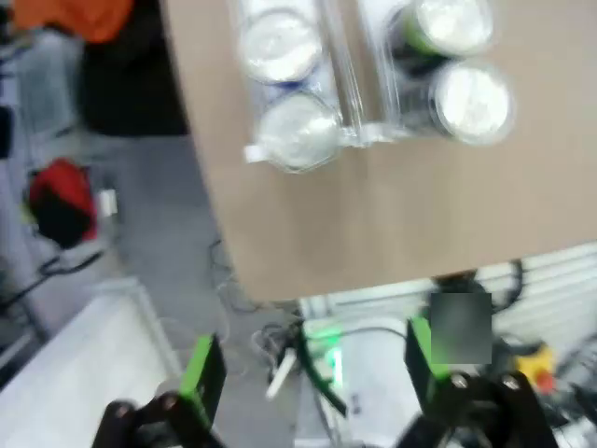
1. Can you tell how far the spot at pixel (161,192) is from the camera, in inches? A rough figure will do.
52 in
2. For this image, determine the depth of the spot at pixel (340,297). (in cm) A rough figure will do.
55 cm
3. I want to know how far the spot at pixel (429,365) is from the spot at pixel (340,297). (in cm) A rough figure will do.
45 cm
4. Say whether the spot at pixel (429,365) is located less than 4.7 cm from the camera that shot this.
no
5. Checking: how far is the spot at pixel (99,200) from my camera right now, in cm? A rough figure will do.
120 cm
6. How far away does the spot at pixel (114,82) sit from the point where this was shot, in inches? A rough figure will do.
30 in
